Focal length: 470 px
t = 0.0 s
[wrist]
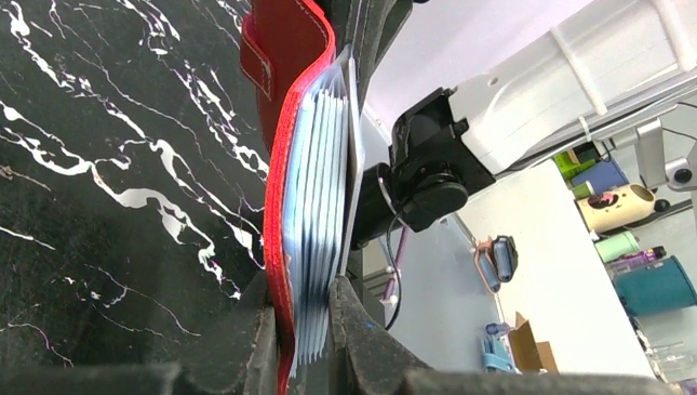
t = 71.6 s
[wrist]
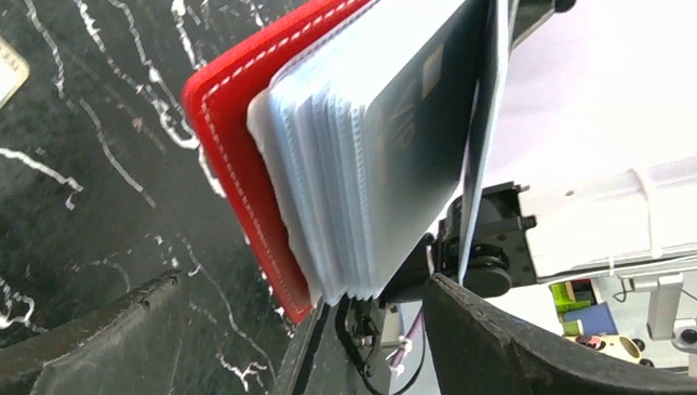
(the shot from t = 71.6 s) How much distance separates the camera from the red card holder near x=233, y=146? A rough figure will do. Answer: 10 cm
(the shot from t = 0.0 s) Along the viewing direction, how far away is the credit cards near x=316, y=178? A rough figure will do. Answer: 12 cm
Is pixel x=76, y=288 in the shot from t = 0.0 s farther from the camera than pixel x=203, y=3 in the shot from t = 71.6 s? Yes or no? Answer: No
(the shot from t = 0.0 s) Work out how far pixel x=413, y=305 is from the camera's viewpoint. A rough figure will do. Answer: 53 cm
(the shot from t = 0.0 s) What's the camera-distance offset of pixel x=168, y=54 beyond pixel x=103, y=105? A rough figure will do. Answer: 8 cm
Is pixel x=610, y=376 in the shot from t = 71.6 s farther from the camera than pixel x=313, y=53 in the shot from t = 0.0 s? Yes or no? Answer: No
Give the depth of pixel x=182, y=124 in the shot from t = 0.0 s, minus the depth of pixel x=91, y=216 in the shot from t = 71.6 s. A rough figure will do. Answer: 14 cm
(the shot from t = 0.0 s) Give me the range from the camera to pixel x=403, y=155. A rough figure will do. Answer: 39 cm
